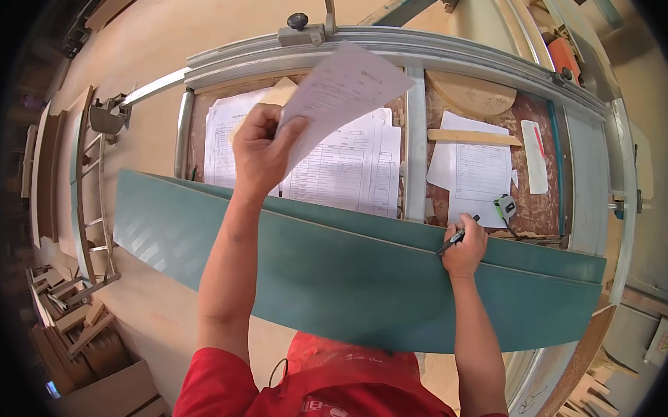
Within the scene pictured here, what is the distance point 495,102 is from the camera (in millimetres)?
498

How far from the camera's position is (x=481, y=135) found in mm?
522

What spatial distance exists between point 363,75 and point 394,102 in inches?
12.03

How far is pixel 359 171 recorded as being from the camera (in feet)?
1.816

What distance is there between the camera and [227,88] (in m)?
0.559

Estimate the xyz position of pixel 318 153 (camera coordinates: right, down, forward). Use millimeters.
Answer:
(-37, -135, 560)

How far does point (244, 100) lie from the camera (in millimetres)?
567

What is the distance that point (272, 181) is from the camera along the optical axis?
31.1 cm

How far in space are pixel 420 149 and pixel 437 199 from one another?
13.3 centimetres

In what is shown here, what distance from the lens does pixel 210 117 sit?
1.880ft

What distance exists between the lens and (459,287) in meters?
0.423

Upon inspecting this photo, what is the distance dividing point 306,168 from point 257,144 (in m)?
0.288

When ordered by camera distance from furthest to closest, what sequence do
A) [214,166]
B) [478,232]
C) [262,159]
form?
[214,166] > [478,232] > [262,159]

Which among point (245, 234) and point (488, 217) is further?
point (488, 217)

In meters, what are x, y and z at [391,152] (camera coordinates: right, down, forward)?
(0.141, -0.138, 0.550)

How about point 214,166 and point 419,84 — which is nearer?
point 419,84

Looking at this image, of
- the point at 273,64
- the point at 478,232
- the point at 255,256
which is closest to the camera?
the point at 255,256

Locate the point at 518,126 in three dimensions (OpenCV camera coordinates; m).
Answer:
(0.573, -0.260, 0.521)

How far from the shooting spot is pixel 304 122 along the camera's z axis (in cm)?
29.4

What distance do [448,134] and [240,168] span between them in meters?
0.491

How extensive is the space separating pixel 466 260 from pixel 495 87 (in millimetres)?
514

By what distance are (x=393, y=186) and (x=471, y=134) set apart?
26.7 cm

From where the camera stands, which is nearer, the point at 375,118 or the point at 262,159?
the point at 262,159
